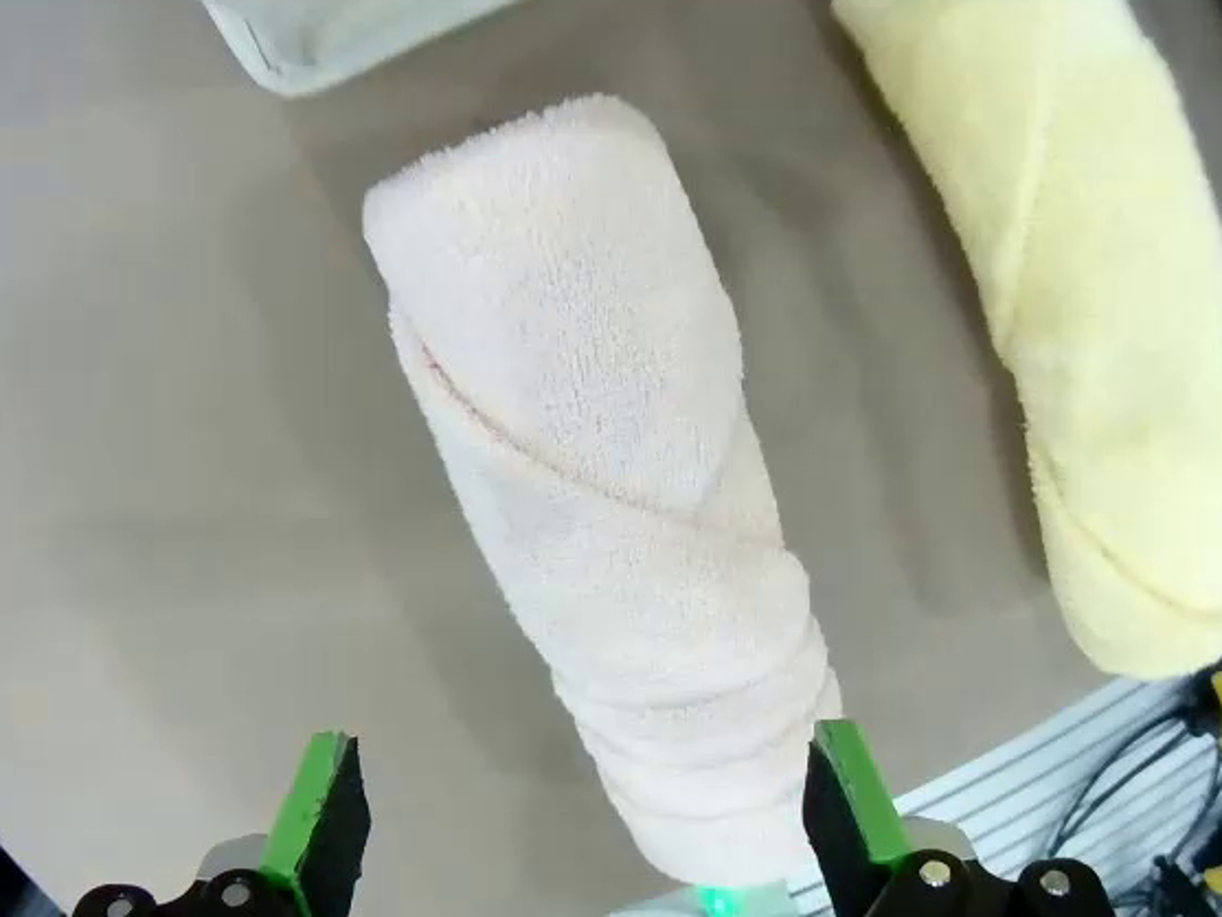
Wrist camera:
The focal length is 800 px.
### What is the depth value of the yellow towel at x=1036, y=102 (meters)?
roughly 0.143 meters

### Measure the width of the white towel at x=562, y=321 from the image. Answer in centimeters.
roughly 7.1 centimeters

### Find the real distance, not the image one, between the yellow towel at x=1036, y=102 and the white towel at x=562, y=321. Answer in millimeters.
roughly 123 millimeters

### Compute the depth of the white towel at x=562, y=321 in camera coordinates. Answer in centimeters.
roughly 15.7 centimeters

